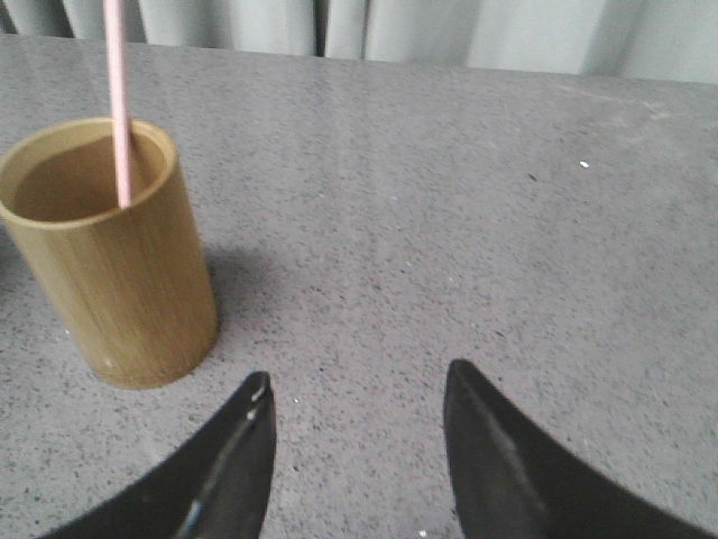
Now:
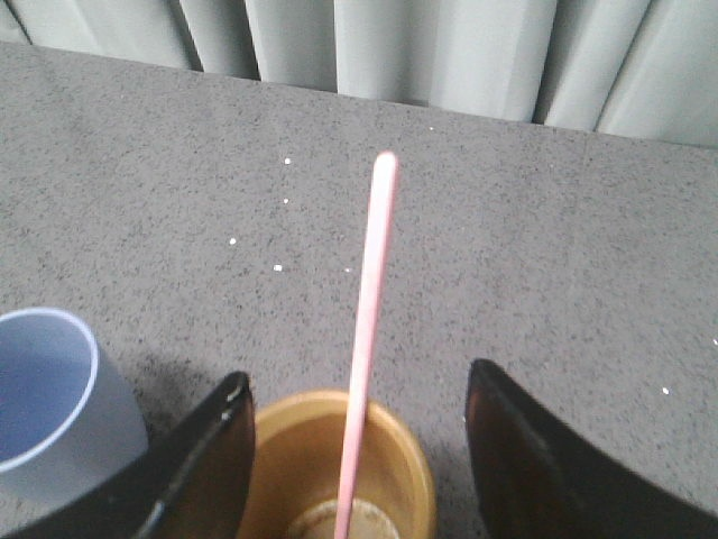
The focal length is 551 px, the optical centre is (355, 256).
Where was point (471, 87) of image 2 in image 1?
[262, 27]
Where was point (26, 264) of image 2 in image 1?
out of view
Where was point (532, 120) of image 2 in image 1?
[318, 58]
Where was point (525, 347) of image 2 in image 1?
[305, 188]
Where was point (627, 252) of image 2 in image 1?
[384, 127]
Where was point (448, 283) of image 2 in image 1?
[244, 156]
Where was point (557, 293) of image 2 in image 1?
[330, 155]
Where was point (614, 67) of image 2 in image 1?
[363, 0]
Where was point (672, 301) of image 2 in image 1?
[415, 152]
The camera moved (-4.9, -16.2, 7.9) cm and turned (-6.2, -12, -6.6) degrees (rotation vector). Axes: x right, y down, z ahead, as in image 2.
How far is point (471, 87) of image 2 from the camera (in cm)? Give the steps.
In image 1: (262, 27)
Lens distortion: small
Corrected for the turn = (262, 27) rotated by (6.2, 12, 6.6) degrees = (408, -47)
Shift in y = -47 - 87 = -134 px
Pixels from centre = -47 - 256 = -303 px
Depth = (focal length * move down - pixels from centre * move ahead) / shift = (551 * (-16.2) - (-303) * 7.9) / (-134) = (-8926.2 - (-2393.7)) / (-134) = -6532.5 / (-134) = 48.8 cm
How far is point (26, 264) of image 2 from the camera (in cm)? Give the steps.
In image 1: out of view, so can't triangulate
Estimated depth ≈ 42.2 cm
